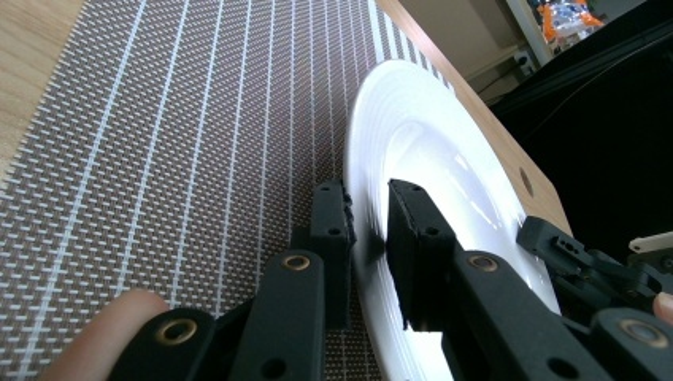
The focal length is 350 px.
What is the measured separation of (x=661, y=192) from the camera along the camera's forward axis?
126.0 cm

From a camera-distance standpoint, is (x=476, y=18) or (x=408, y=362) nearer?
(x=408, y=362)

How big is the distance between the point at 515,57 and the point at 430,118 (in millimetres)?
1915

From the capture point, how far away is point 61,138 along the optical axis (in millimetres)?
82

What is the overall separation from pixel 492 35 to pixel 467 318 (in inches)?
79.00

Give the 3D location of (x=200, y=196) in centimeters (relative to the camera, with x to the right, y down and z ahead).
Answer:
(-4.1, 0.2, 10.5)

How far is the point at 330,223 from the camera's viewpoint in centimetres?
8.1

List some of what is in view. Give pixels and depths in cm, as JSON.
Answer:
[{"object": "plate", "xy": [429, 167], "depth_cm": 20.7}, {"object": "mat", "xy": [175, 143], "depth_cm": 10.5}]

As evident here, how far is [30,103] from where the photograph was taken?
0.080 meters

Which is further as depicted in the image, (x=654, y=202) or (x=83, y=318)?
(x=654, y=202)

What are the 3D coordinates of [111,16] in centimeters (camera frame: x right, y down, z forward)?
(-6.8, -5.3, 10.3)

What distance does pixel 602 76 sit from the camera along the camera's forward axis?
1307mm

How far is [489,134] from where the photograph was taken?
1.401 feet

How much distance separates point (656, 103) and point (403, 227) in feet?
5.389

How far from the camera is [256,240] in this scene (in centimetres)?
11.4

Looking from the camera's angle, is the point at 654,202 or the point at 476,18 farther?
the point at 476,18

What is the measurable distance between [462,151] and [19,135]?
0.212m

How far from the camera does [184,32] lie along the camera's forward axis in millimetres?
122
